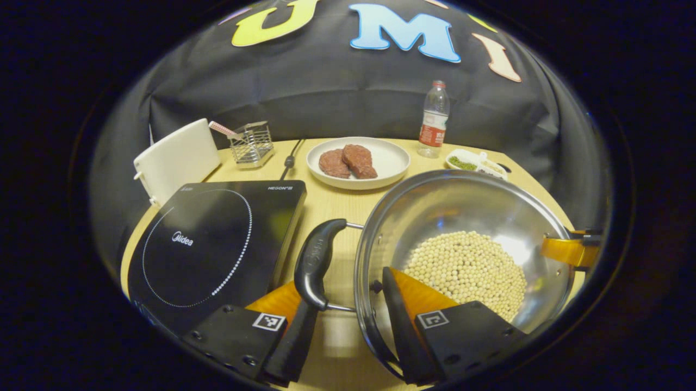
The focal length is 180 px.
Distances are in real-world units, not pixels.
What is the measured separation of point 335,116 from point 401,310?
1.769 feet

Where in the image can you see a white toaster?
[176,159]

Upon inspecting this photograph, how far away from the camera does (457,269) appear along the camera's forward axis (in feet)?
0.52

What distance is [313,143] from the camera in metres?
0.49

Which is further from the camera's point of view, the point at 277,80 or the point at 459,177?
the point at 277,80

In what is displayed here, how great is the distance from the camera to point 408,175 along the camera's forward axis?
1.093 ft

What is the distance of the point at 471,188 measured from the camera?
0.19 meters

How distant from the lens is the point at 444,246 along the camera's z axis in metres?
0.19

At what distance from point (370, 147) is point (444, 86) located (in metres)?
0.27

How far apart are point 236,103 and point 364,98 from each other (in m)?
0.42

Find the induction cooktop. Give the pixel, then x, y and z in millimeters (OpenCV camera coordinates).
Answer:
(212, 238), at (-151, 50, 146)

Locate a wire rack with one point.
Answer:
(251, 144)

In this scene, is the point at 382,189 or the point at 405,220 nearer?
the point at 405,220

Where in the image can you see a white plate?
(389, 159)

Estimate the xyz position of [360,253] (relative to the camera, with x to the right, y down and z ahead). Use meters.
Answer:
(0.009, 0.045, 0.123)

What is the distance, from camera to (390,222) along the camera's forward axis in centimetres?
16.6

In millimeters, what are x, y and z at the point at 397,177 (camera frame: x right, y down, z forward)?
(84, -43, 284)

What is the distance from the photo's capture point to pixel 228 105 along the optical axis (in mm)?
394

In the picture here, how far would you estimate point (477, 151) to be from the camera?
1.477ft

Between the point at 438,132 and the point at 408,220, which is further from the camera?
the point at 438,132

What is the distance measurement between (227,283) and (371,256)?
5.24 inches
